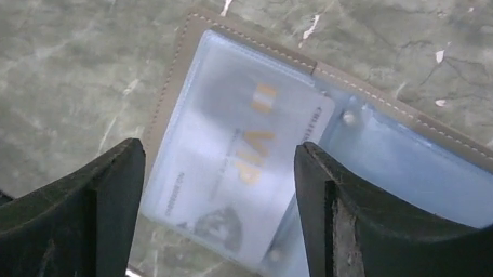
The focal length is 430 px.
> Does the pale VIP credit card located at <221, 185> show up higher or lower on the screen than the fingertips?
lower
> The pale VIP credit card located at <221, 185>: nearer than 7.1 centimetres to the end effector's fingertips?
yes
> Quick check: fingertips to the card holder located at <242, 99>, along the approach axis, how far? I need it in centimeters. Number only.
2.8
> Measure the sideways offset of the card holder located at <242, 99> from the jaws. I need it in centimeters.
0.6 right
